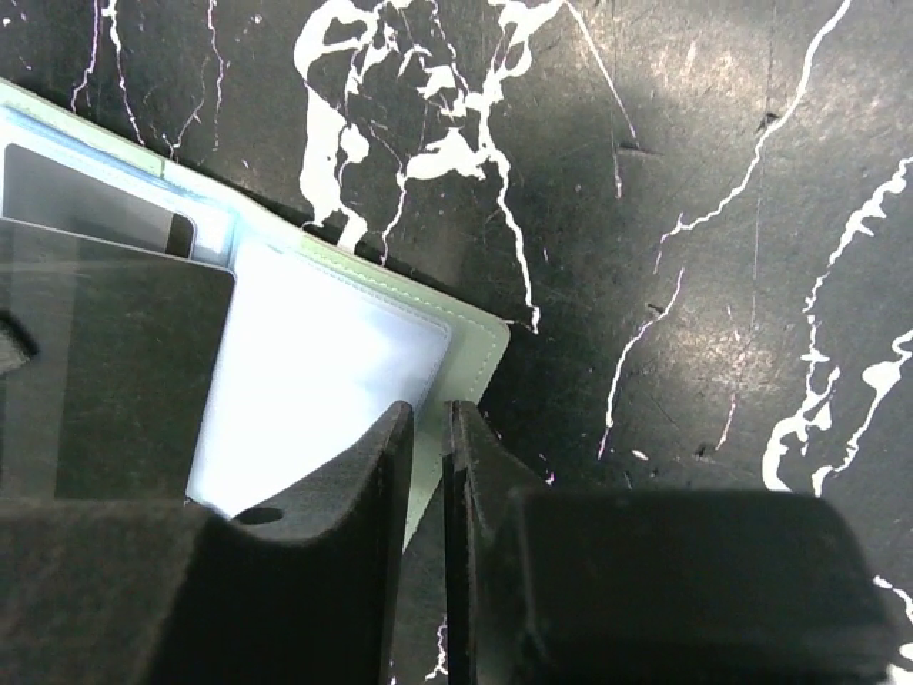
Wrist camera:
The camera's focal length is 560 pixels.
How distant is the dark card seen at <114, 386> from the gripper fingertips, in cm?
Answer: Around 8.6 cm
